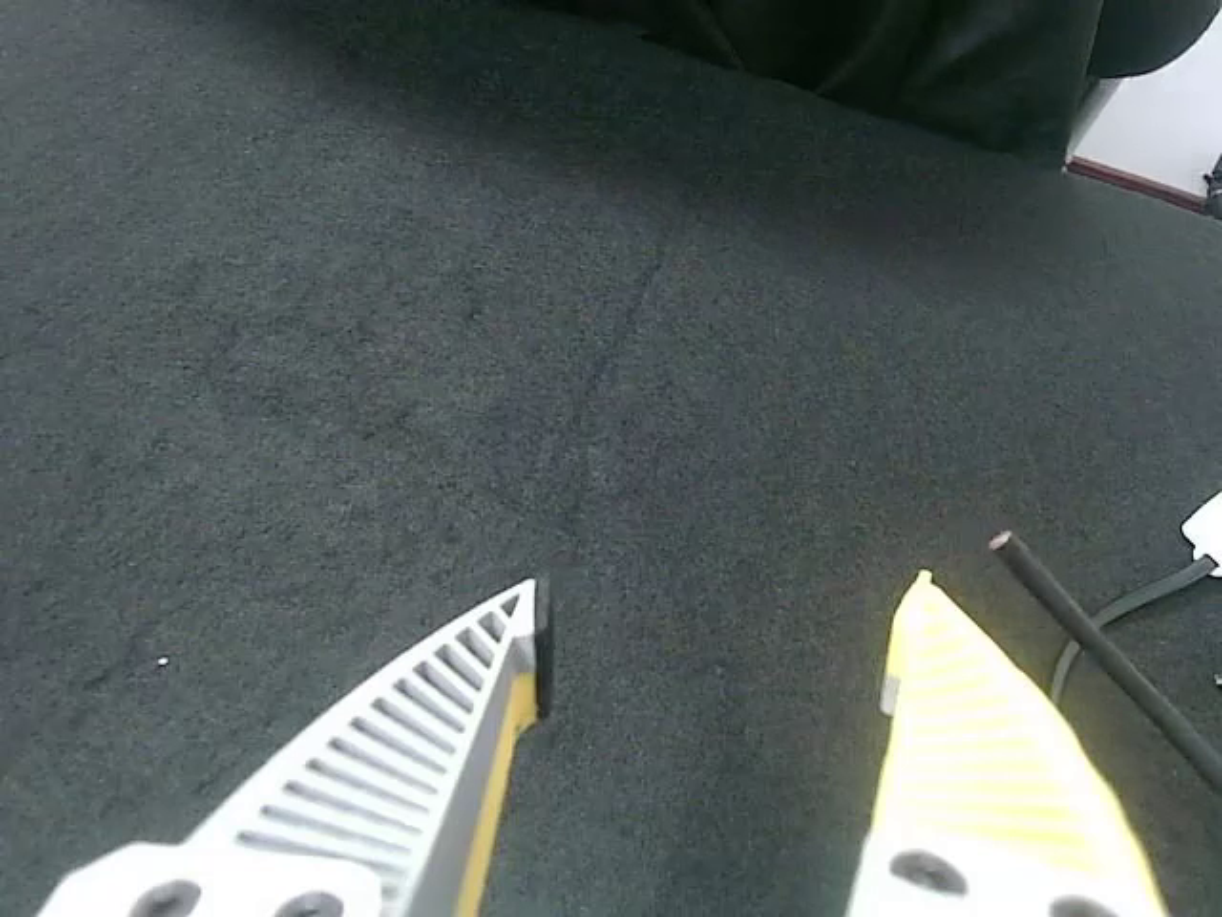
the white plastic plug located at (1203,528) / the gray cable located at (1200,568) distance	1.3 centimeters.
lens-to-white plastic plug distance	28.1 centimeters.
